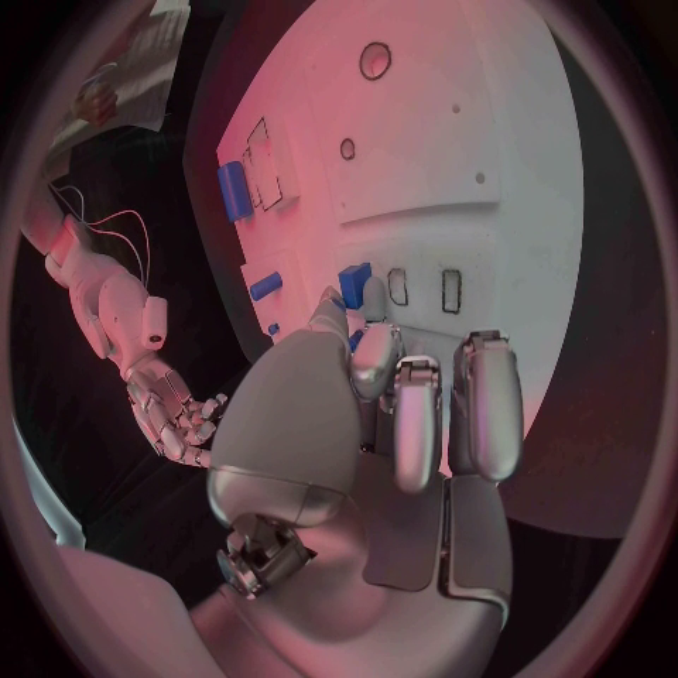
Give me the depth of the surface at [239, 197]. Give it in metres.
roughly 0.189 metres
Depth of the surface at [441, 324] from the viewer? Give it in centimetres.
roughly 12.4 centimetres
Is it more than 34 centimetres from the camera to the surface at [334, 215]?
no
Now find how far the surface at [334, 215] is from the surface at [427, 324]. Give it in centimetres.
roughly 10.1 centimetres
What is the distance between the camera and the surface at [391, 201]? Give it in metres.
roughly 0.108 metres
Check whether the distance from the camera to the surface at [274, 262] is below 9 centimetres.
no
